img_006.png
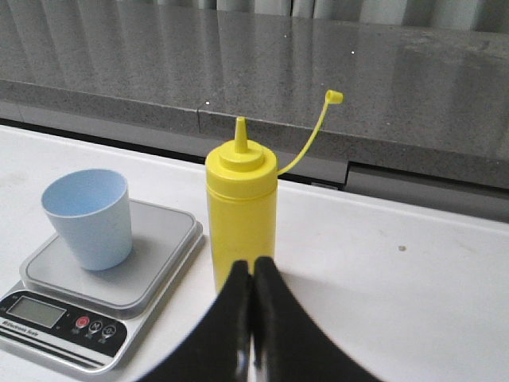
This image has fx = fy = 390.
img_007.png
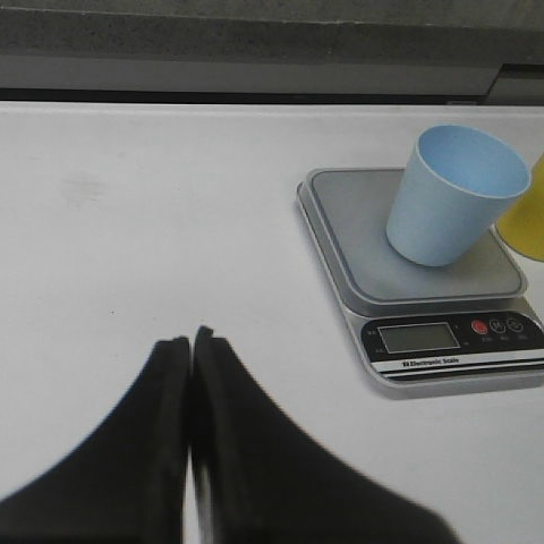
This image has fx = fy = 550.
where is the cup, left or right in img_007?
right
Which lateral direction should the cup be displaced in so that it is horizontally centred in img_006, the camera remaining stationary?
right
